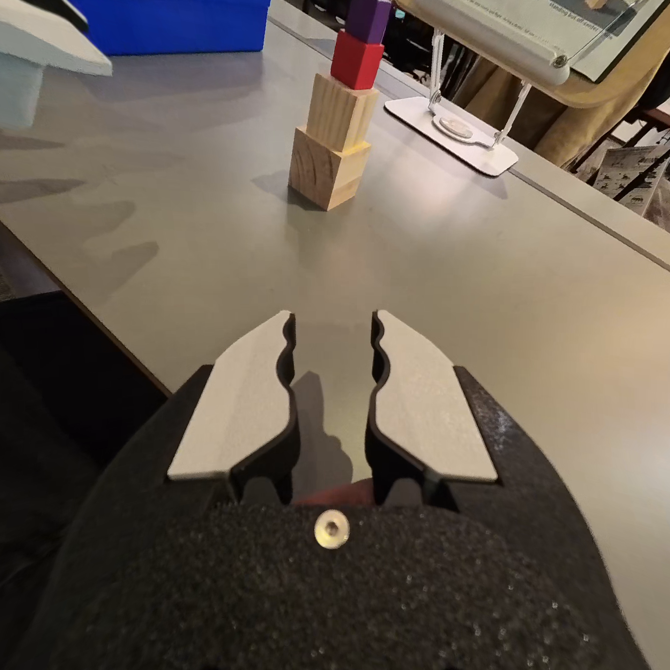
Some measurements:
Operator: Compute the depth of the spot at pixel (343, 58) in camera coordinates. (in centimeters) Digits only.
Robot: 20.3
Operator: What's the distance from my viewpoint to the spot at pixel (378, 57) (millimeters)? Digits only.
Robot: 207
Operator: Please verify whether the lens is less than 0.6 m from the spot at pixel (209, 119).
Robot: yes
